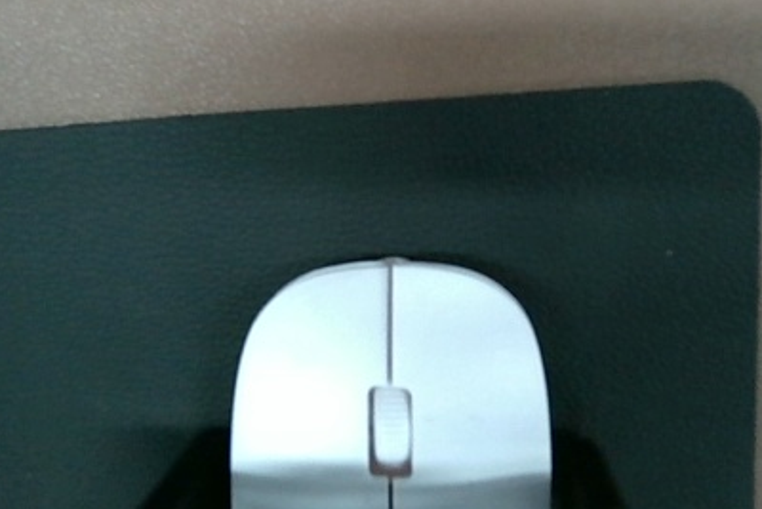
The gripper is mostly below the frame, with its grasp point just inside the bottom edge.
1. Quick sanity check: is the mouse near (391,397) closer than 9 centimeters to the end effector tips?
yep
